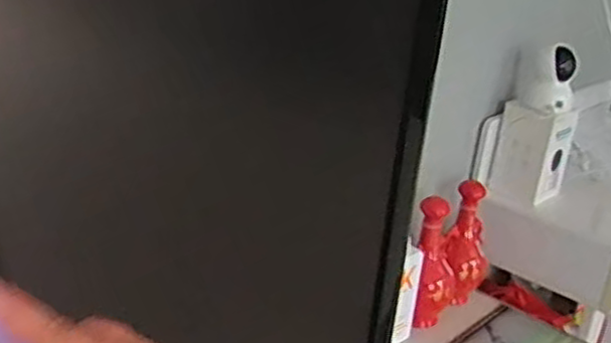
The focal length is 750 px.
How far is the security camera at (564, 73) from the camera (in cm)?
128.4
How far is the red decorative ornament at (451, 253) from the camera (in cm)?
127.4
